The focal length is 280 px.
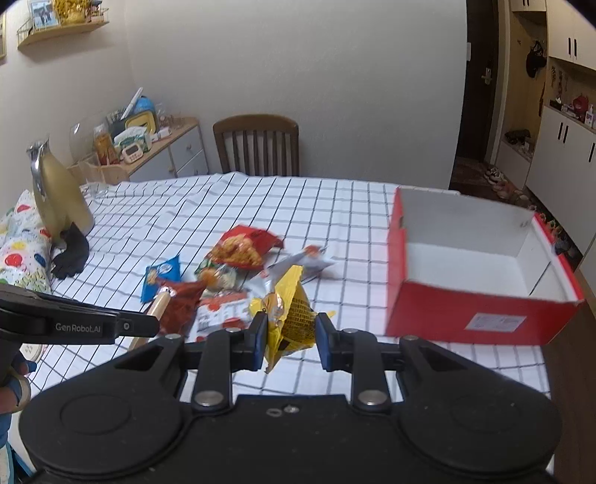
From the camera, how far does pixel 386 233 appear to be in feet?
1.632

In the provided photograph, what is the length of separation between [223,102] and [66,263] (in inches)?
40.52

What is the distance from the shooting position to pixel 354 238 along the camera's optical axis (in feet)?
1.620

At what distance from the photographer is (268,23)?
2.915 feet

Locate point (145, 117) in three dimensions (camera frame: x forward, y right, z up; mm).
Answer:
(1019, -668, 620)

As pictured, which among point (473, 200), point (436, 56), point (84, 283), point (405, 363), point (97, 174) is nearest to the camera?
point (405, 363)

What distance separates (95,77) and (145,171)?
0.611m

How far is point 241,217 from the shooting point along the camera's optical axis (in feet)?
1.858

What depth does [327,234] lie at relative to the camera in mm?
507

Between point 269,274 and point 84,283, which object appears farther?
point 84,283

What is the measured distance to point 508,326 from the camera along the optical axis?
0.262 meters

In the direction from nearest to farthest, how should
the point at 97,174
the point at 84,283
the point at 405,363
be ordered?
the point at 405,363
the point at 84,283
the point at 97,174

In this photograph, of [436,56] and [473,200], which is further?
[436,56]

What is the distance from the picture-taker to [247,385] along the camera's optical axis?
30.1cm

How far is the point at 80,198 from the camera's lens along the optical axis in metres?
0.558

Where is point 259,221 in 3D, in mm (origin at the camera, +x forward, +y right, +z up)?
(552, -67, 65)

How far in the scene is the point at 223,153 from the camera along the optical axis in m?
1.315

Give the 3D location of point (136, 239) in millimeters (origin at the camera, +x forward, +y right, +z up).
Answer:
(538, -341, 32)

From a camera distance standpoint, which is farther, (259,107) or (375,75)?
(259,107)

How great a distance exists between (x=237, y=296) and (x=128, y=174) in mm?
716

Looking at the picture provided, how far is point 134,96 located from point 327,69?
0.920m

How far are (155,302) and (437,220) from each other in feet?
1.416

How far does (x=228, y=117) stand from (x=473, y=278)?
3.996 ft
